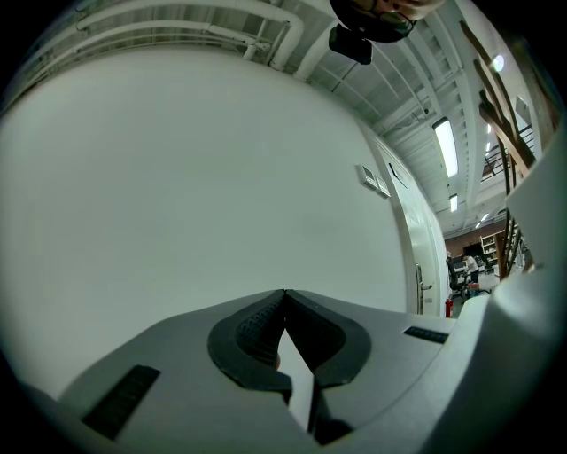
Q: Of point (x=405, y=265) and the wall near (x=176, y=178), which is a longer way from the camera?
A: Looks like point (x=405, y=265).
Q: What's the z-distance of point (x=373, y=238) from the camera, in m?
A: I'd say 0.354 metres.
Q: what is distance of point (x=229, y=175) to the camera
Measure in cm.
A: The camera is 21.3 centimetres from point (x=229, y=175).
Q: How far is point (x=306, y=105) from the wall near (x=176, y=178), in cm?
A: Just about 60.7 centimetres.
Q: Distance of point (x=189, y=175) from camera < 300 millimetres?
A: yep
